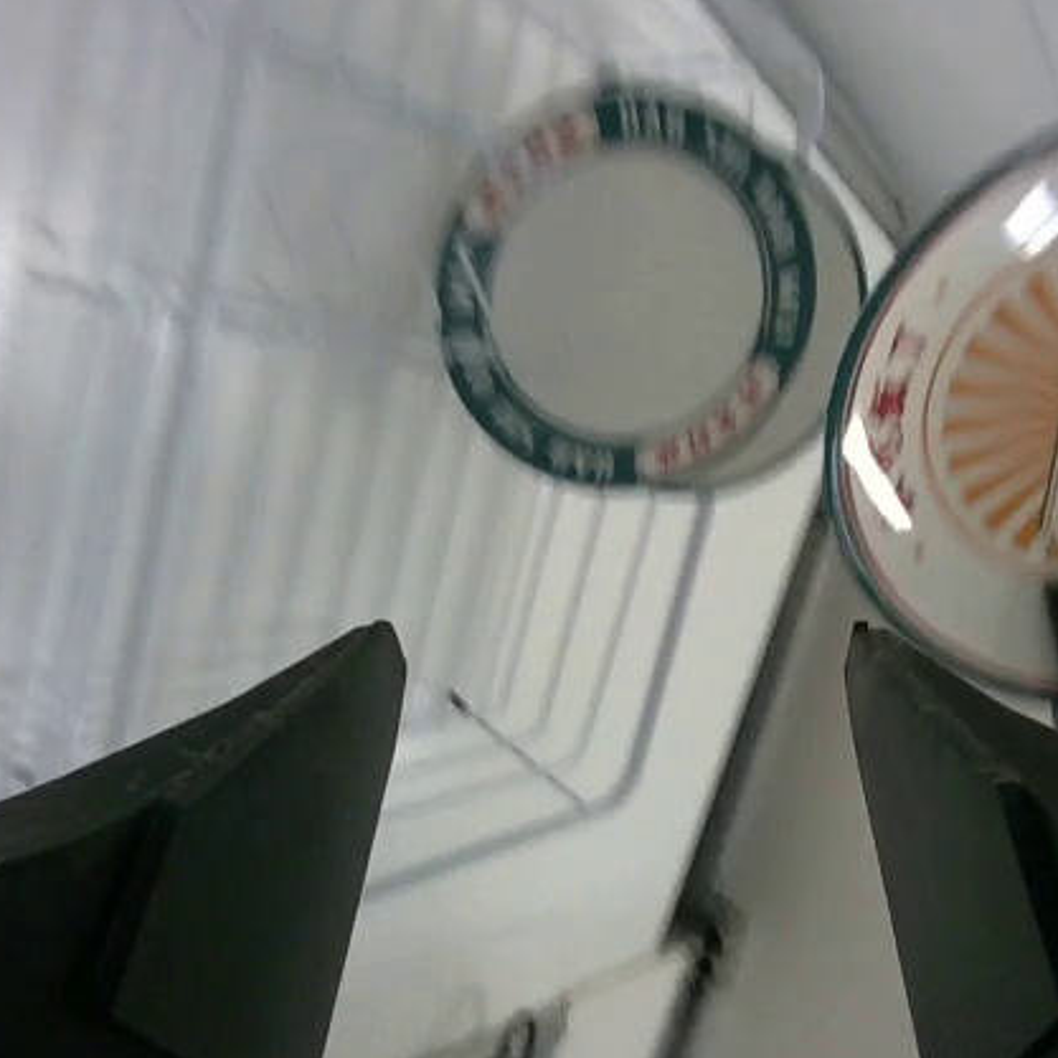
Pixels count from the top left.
Question: If a pan meant to centre the rack at [229, 465] went the wrong way, which edge of the view would the rack at [229, 465] drift toward, right or left?
Answer: Left

Question: Which way should the rack at [229, 465] slide to reach the nearer side edge of the photo, right or left?
Answer: Left

